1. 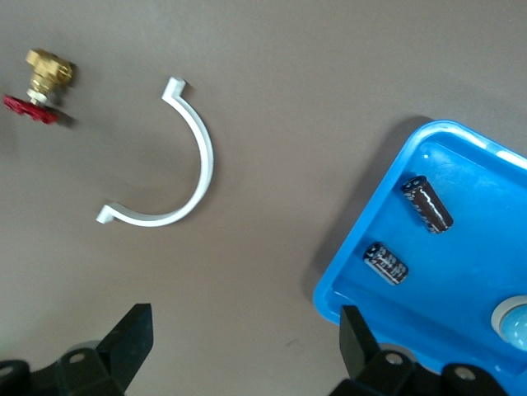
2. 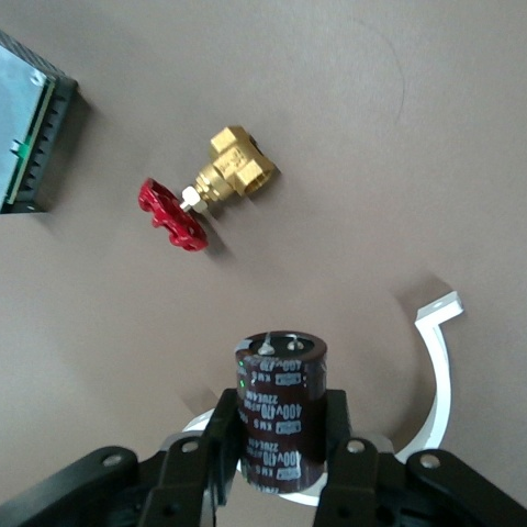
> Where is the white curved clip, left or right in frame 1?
Left
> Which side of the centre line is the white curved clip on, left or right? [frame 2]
Right
